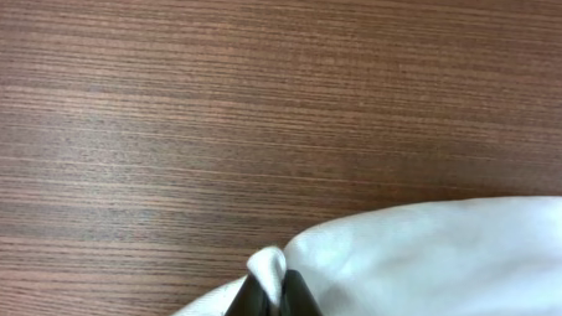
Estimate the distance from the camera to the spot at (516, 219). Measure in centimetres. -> 18.7cm
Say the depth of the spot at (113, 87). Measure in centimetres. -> 19.7cm
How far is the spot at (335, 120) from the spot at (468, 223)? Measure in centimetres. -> 7.8cm
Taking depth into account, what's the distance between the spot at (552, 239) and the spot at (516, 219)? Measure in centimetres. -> 1.9cm
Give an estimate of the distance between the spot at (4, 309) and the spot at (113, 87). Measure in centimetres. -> 11.4cm
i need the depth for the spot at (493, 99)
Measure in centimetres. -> 20.3cm
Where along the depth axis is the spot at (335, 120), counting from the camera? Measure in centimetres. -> 19.9cm
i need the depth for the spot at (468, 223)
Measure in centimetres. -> 18.6cm
